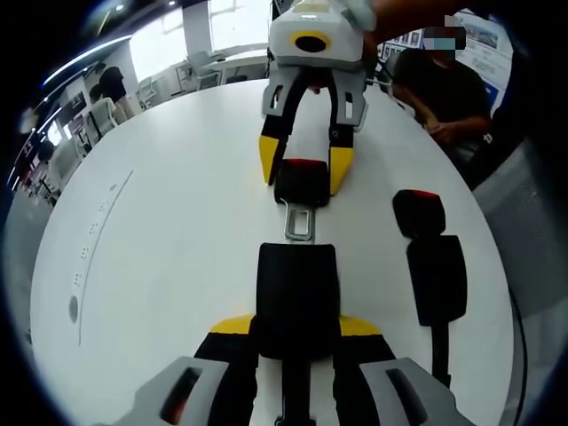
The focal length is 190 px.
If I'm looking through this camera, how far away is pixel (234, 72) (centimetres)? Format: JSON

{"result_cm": 165}

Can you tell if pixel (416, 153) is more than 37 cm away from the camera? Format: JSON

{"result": false}

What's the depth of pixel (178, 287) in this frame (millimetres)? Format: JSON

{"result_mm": 133}

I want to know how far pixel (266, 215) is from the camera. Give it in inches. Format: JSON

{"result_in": 7}

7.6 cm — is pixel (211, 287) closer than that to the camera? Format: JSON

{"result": false}

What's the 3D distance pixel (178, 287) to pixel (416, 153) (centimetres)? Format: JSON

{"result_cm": 35}

